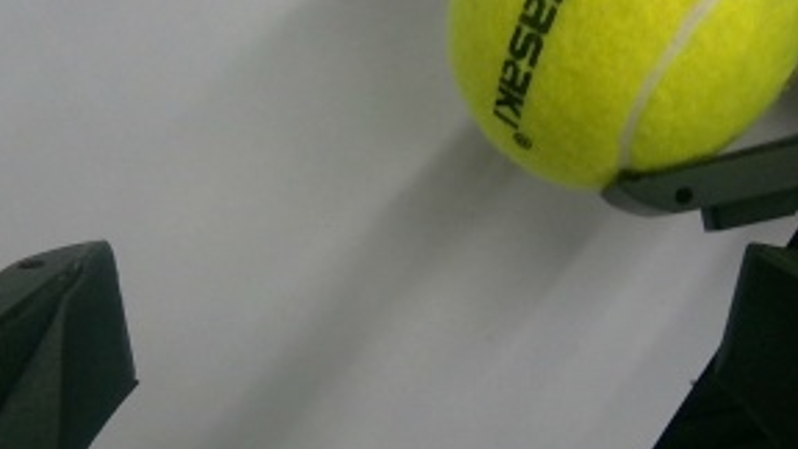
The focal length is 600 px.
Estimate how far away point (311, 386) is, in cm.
17.0
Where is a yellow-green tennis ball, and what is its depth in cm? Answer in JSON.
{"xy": [624, 62], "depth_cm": 9.6}
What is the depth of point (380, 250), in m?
0.178
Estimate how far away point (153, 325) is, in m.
0.158
